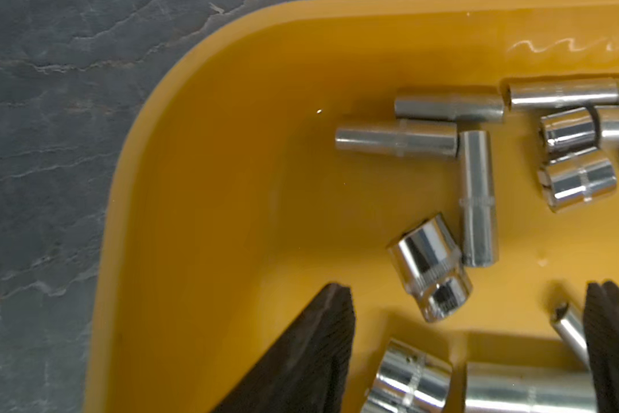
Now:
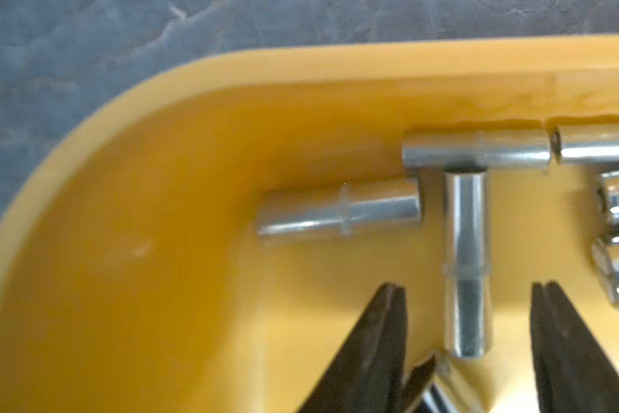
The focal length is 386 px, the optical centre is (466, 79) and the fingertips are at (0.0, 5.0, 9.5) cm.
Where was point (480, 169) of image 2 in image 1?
[454, 120]
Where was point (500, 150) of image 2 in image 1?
[468, 106]
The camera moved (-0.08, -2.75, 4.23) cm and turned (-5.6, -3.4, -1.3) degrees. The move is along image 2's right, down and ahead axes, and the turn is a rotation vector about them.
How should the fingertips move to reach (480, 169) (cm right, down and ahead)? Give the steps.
Same point in image 1: (454, 120)
Lens distortion: small
Without the rotation = (454, 120) rotated by (5.6, 3.4, 1.3) degrees = (476, 82)
Disparity in y = 82 - 169 = -87 px
Pixels from centre = 82 - 79 = 3 px
Depth = (focal length × move down - pixels from centre × move ahead) / disparity = (386 × (-2.75) - 3 × 4.23) / (-87) = (-1061.5 - 12.69) / (-87) = -1074.19 / (-87) = 12.3 cm
Right of the camera ≈ 0.5 cm
Down from the camera ≈ 2.7 cm
From the fingertips = (right, down, depth) - fingertips = (0.5, 2.7, 12.3) - (0.0, 5.0, 9.5) = (0.5, -2.3, 2.8) cm
Between the fingers? no
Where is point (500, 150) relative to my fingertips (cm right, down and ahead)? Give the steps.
Same point in image 1: (468, 106)
Lens distortion: small
Without the rotation = (468, 106) rotated by (5.6, 3.4, 1.3) degrees = (491, 69)
Disparity in y = 69 - 150 = -81 px
Pixels from centre = 69 - 79 = -10 px
Depth = (focal length × move down - pixels from centre × move ahead) / disparity = (386 × (-2.75) - (-10) × 4.23) / (-81) = (-1061.5 - (-42.3)) / (-81) = -1019.2 / (-81) = 12.6 cm
Right of the camera ≈ 1.1 cm
Down from the camera ≈ 2.1 cm
From the fingertips = (right, down, depth) - fingertips = (1.1, 2.1, 12.6) - (0.0, 5.0, 9.5) = (1.1, -2.9, 3.1) cm
Between the fingers? no
